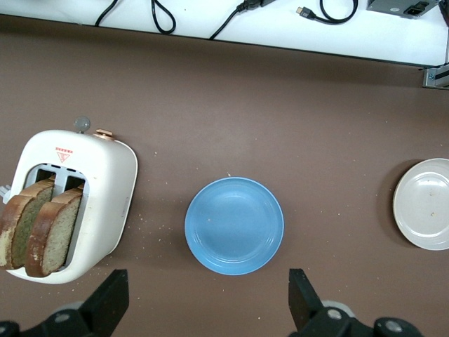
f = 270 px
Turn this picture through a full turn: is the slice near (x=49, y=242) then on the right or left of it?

left

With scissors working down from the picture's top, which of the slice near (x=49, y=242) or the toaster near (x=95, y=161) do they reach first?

the toaster

